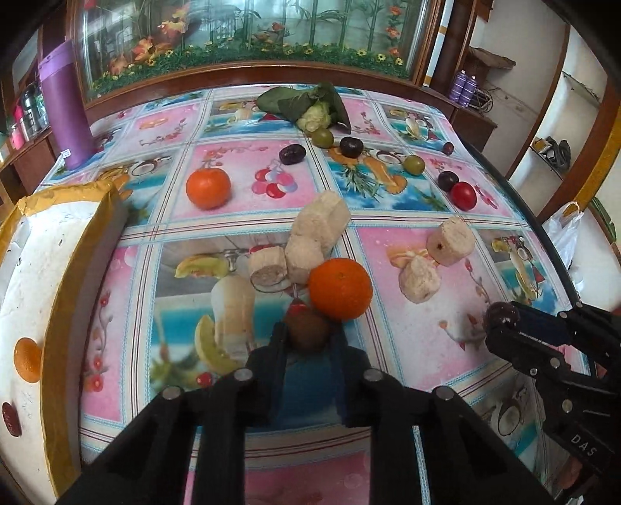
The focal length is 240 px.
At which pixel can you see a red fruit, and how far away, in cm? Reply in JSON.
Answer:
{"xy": [463, 196], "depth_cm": 20.7}

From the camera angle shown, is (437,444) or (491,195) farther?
(491,195)

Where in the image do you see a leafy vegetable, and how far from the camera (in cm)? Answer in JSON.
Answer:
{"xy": [311, 104], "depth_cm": 23.9}

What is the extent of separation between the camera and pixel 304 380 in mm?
115

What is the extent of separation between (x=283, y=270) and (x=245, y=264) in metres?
0.031

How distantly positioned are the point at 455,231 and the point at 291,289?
130mm

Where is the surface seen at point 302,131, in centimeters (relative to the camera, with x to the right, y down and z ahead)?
(-0.6, -17.5, 27.1)

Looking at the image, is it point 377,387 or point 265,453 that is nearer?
point 377,387

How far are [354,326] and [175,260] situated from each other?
124 mm

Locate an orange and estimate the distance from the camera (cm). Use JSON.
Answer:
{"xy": [340, 288], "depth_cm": 11.6}

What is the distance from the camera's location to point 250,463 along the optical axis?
8.6 centimetres

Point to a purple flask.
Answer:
(64, 104)

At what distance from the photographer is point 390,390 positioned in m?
0.068

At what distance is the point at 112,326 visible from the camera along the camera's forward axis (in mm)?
112

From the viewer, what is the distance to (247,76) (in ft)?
2.575

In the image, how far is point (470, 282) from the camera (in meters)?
0.164

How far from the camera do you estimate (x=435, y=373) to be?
0.121m

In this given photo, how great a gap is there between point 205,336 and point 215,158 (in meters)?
0.185

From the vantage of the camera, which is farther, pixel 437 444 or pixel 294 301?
pixel 294 301

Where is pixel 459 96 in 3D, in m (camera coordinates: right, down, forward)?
(0.841, -0.943, 0.853)

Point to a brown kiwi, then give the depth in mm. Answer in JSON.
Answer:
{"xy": [307, 333], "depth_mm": 111}

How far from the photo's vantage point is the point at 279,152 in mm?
210
